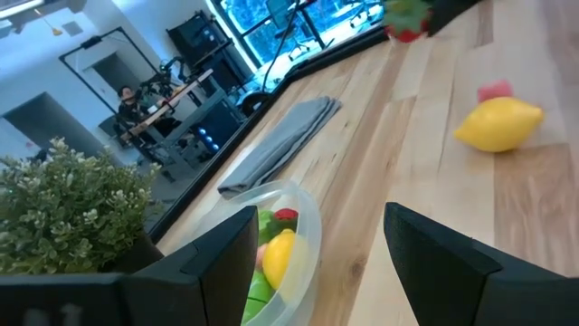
Input: how much to move the arm left or right and up or down so it lines up with the tupperware
Output: Approximately 1.9 cm to the left and 9.0 cm down.
Input: In the approach direction, what's the distance between the fingertips and the tupperware?
Output: 11.0 cm or so.
